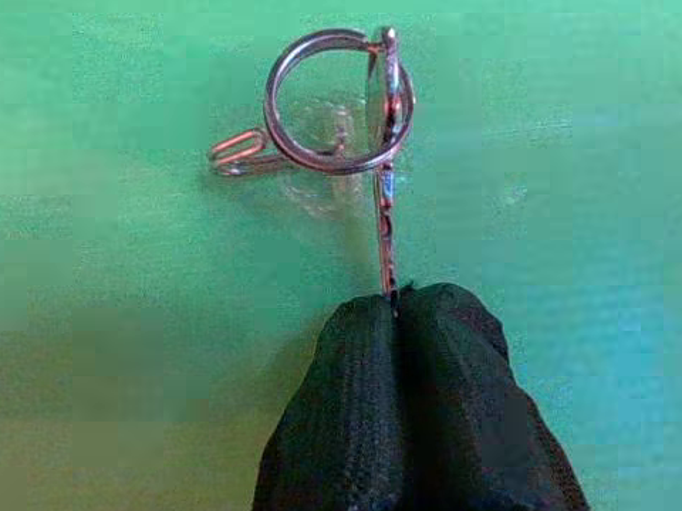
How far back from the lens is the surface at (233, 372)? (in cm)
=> Around 10.4 cm.
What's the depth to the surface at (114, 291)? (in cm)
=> Around 10.6 cm.
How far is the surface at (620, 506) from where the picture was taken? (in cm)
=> Around 10.0 cm.
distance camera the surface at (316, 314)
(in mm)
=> Around 106 mm.
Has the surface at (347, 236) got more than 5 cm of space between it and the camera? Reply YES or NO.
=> YES.
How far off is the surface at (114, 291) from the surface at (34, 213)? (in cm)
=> Around 2.2 cm.
